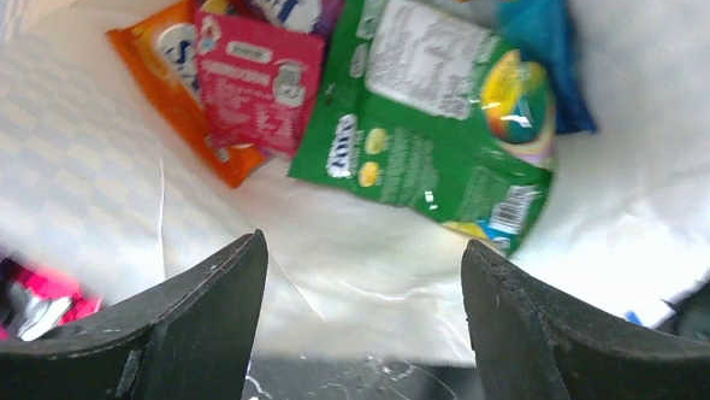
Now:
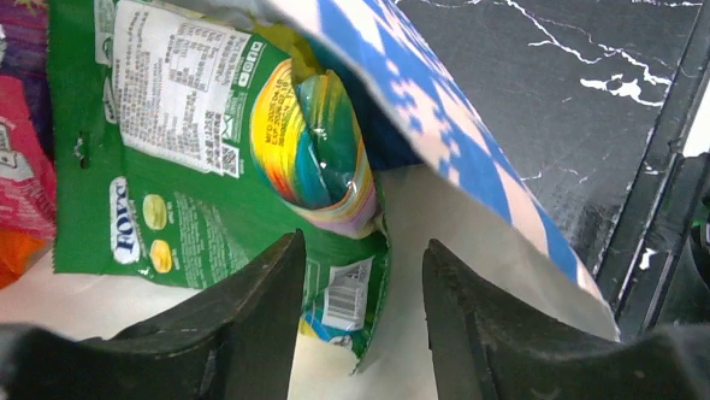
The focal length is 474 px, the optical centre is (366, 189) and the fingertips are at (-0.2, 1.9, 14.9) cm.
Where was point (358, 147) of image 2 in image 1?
[548, 113]
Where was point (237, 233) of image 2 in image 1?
[439, 161]
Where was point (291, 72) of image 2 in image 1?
[516, 58]
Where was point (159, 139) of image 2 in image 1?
[404, 90]
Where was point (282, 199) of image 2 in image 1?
[492, 137]
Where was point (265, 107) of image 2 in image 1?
[494, 77]
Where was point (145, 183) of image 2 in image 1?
[376, 120]
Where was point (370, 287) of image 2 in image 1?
[531, 205]
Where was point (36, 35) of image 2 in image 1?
[333, 14]
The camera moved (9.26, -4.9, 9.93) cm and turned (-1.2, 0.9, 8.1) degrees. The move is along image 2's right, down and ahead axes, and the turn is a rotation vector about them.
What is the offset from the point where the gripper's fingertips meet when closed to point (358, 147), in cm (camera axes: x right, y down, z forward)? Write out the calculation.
Match in image 1: (548, 113)
Lens distortion: small
With the camera's turn undone = (548, 113) rotated by (1.2, -0.9, -8.1) degrees = (527, 79)
Shift in x = 527 - 358 = 169 px
Pixels from centre = 527 - 366 = 161 px
Depth = (focal length × move right - pixels from centre × move ahead) / shift = (474 × 9.26 - 161 × 9.93) / 169 = (4389.24 - 1598.73) / 169 = 2790.51 / 169 = 16.5 cm
Right of the camera = (x - centre x) × depth / focal length = (358 - 366) × 16.5 / 474 = -0.3 cm
Down from the camera = (y - centre y) × depth / focal length = (147 - 189) × 16.5 / 474 = -1.5 cm
From the fingertips = (right, down, depth) - fingertips = (-0.3, -1.5, 16.5) - (-0.2, 1.9, 14.9) = (-0.1, -3.4, 1.6) cm
Between the fingers? no
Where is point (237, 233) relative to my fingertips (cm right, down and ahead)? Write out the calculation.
Match in image 1: (439, 161)
Lens distortion: small
With the camera's turn undone = (439, 161) rotated by (1.2, -0.9, -8.1) degrees = (426, 142)
Shift in x = 426 - 237 = 189 px
Pixels from centre = 426 - 366 = 60 px
Depth = (focal length × move right - pixels from centre × move ahead) / shift = (474 × 9.26 - 60 × 9.93) / 189 = (4389.24 - 595.8) / 189 = 3793.44 / 189 = 20.1 cm
Right of the camera = (x - centre x) × depth / focal length = (237 - 366) × 20.1 / 474 = -5.5 cm
Down from the camera = (y - centre y) × depth / focal length = (233 - 189) × 20.1 / 474 = 1.9 cm
From the fingertips = (right, down, depth) - fingertips = (-5.5, 1.9, 20.1) - (-0.2, 1.9, 14.9) = (-5.3, 0.0, 5.2) cm
Between the fingers? no
